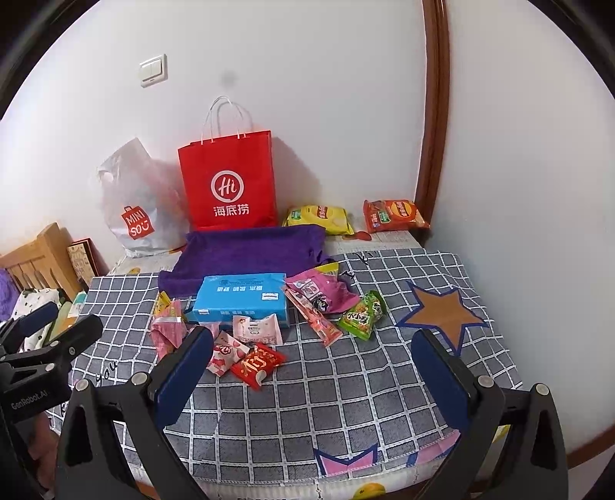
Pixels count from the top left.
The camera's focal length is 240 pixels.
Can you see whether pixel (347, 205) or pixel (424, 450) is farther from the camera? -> Pixel (347, 205).
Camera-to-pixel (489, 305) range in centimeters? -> 45.1 centimeters.
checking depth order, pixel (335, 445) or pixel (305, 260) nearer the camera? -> Pixel (335, 445).
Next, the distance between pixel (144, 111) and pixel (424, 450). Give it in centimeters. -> 93.7 centimeters.
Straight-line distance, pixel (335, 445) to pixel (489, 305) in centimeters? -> 47.4 centimeters.
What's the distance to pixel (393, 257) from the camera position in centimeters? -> 54.4 centimeters.
